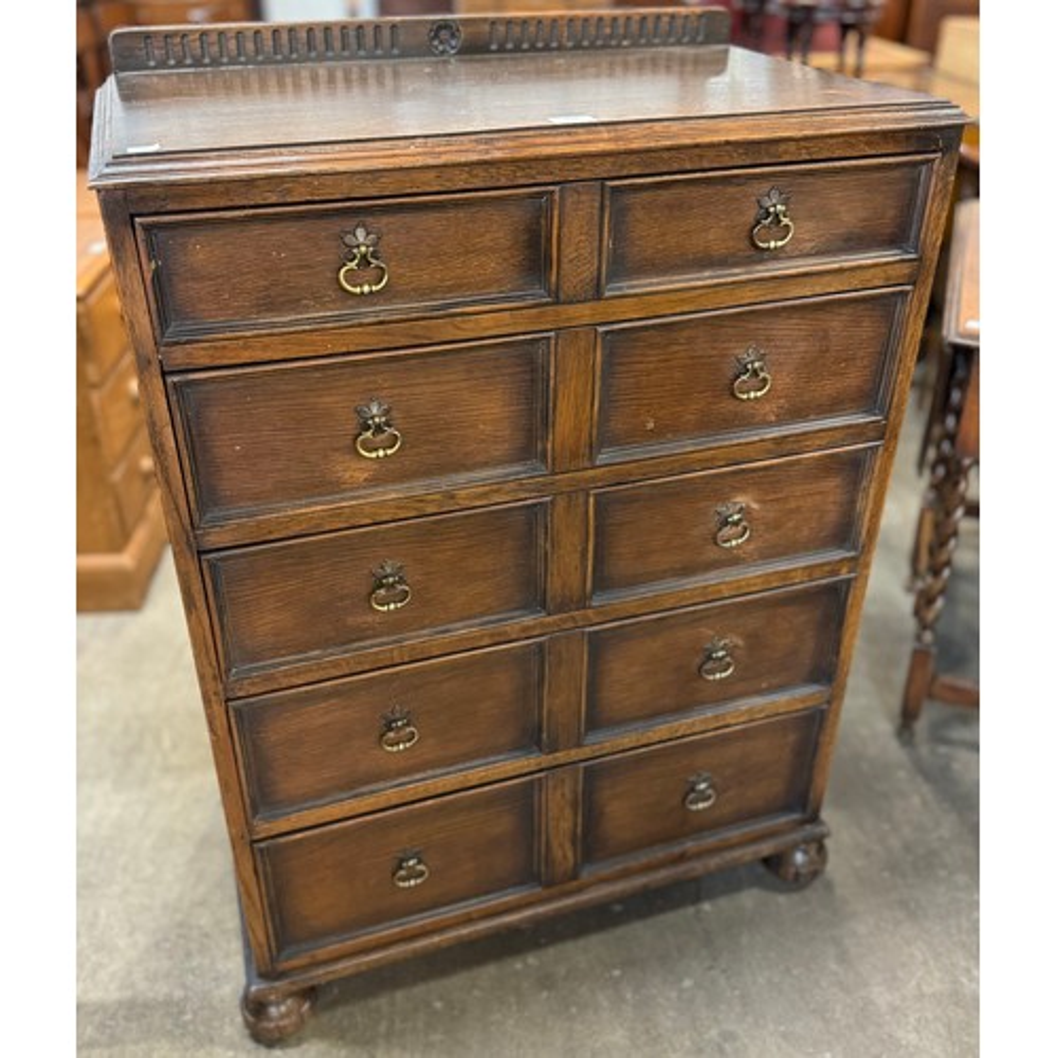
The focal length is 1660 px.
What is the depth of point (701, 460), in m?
1.81
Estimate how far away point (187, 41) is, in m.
1.86
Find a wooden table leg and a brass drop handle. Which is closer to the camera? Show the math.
Wooden table leg: pixel (934, 551), depth: about 239.3 cm
Brass drop handle: pixel (362, 261), depth: about 158.7 cm
Comparison: 158.7 < 239.3
Answer: brass drop handle
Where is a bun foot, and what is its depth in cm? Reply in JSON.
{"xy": [276, 1014], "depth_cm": 199.2}
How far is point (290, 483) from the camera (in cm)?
167.2
